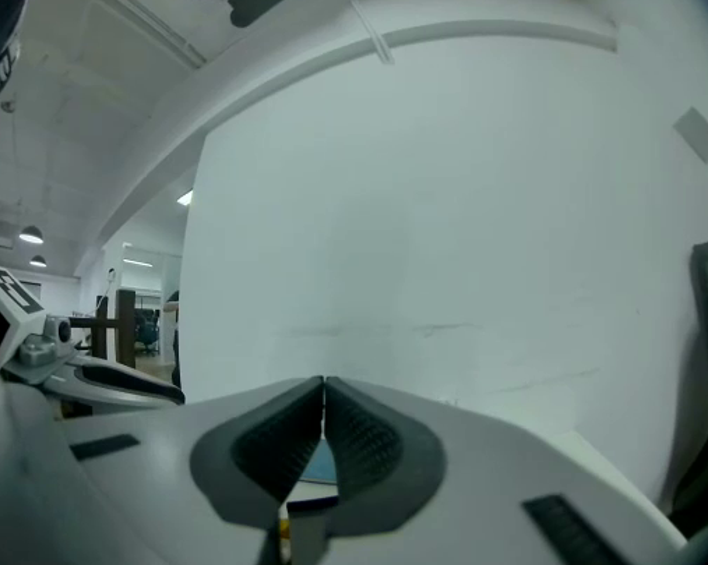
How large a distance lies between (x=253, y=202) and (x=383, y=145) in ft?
1.585

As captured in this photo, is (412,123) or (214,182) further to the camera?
(214,182)

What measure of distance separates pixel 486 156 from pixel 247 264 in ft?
2.579

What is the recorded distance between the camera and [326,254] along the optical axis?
56.8 cm

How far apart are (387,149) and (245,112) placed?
836 millimetres

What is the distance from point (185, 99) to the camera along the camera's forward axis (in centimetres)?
108.6

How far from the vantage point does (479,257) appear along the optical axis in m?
0.459

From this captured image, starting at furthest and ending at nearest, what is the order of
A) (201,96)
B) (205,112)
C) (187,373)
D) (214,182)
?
(201,96) → (205,112) → (214,182) → (187,373)

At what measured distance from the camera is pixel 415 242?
0.505 metres

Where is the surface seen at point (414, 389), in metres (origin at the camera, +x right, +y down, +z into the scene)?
(0.144, 0.252, 0.466)

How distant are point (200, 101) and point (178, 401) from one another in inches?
73.41

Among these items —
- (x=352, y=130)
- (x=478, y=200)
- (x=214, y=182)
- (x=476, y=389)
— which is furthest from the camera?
(x=214, y=182)

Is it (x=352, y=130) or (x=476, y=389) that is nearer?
(x=476, y=389)

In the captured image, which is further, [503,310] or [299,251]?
[299,251]

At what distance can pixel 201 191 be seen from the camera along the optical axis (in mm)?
795

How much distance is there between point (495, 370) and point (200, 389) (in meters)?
0.989

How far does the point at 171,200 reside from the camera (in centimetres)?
274.5

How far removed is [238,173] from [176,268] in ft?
14.099

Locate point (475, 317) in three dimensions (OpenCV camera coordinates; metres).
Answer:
(0.275, 0.080, 0.450)

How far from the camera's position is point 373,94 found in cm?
58.6

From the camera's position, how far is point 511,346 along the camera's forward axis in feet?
1.369

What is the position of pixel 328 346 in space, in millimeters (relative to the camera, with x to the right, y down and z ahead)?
(-64, 169, 538)

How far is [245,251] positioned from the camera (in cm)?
65.9
